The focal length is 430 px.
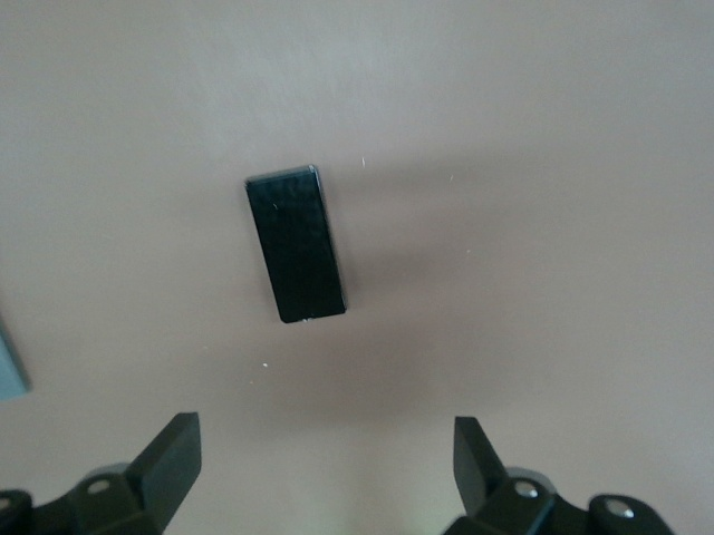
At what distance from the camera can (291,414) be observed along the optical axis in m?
0.507

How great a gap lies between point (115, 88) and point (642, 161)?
1.659 ft

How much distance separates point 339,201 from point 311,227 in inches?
1.51

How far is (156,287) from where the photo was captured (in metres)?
0.449

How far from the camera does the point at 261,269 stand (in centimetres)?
44.8

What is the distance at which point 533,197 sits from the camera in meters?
0.434

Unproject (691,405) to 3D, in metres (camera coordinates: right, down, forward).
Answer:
(0.407, 0.167, 0.526)

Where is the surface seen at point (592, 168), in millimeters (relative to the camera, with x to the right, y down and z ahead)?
(232, -100, 426)

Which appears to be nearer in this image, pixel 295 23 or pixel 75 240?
pixel 295 23

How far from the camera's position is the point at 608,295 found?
47.3 cm

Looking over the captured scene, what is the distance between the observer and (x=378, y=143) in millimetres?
411

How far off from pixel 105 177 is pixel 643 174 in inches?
20.84

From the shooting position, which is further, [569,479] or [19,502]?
[569,479]

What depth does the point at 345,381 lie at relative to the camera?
1.624ft

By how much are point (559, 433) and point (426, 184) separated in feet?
1.165

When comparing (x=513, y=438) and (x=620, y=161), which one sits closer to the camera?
(x=620, y=161)

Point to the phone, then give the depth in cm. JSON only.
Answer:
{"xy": [297, 245], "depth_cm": 43.4}

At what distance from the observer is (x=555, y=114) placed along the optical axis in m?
0.408
